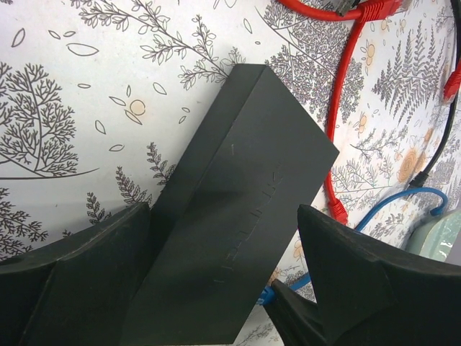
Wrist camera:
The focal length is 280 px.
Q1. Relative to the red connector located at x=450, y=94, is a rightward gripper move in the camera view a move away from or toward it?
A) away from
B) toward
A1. B

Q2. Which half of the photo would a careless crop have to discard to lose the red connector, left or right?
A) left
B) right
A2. B

